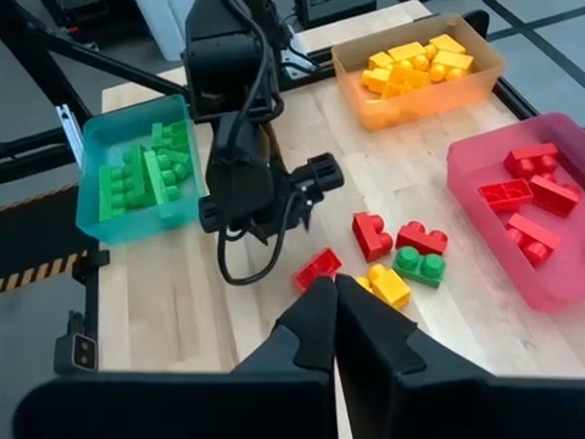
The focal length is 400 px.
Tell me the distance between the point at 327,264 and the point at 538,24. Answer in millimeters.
2334 mm
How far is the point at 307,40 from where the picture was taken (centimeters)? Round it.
86 cm
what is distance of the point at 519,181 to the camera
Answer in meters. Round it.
0.53 m
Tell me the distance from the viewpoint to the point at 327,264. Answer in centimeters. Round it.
52 cm
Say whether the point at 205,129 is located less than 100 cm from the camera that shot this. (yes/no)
yes
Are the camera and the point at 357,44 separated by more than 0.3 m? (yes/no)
yes
